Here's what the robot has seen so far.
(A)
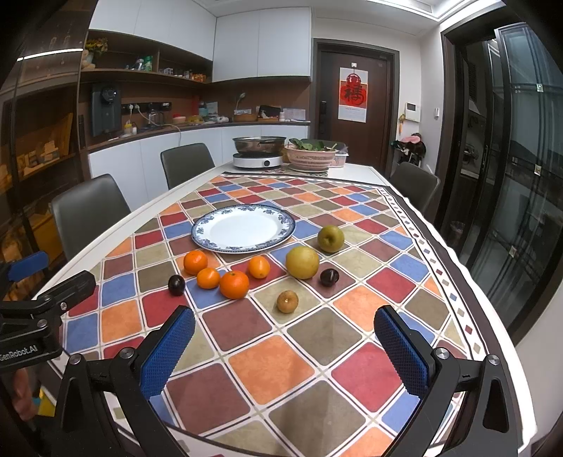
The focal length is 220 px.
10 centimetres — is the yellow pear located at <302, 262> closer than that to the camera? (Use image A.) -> no
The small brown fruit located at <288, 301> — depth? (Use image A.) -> 26 centimetres.
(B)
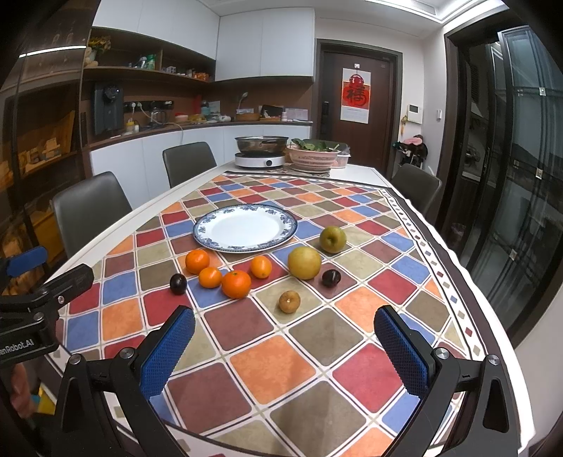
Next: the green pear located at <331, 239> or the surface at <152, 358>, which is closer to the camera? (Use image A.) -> Pretty sure it's the surface at <152, 358>.
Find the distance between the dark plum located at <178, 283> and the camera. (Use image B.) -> I'd estimate 28 centimetres.
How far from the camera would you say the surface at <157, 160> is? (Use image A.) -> The depth is 118 centimetres.
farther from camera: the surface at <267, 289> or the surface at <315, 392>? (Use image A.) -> the surface at <267, 289>
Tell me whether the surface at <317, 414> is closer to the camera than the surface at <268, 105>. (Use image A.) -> yes
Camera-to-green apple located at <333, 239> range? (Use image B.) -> Depth: 37 centimetres.
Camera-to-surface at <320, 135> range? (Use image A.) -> Looks like 231 centimetres.
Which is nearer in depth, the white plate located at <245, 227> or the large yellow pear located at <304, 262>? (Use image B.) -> The large yellow pear is closer to the camera.
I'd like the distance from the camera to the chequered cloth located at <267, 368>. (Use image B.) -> Its depth is about 20 centimetres.
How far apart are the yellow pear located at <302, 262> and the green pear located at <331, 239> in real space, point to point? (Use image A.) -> They're about 9 centimetres apart.
